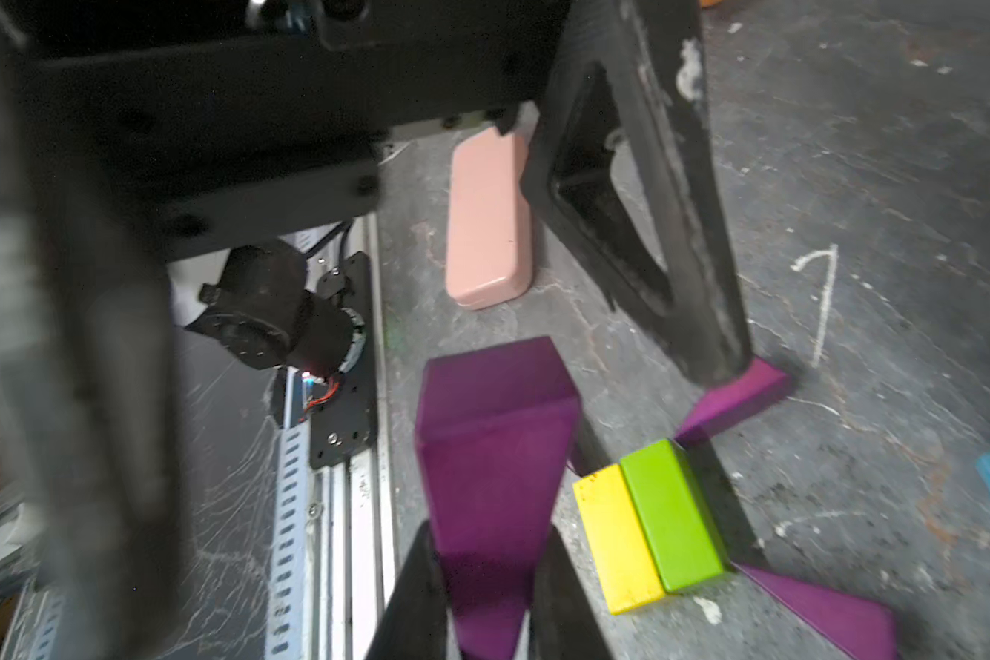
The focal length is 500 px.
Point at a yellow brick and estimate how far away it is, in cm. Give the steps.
Location: (629, 578)
Edge pixels: (590, 548), (641, 530)
Size in the image = sqrt((641 - 590)^2 + (548 - 530)^2) = 54 px
Actual size: about 2.8 cm
Depth = focal length * actual size / size in the image = 500 * 2.8 / 54 = 25.9 cm
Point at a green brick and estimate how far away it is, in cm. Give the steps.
Location: (679, 529)
Edge pixels: (642, 527), (704, 502)
Size in the image = sqrt((704 - 642)^2 + (527 - 502)^2) = 67 px
Actual size: about 3.2 cm
Depth = focal length * actual size / size in the image = 500 * 3.2 / 67 = 23.9 cm
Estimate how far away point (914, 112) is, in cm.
29.6
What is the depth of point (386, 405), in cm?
42.4
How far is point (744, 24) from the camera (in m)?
0.397
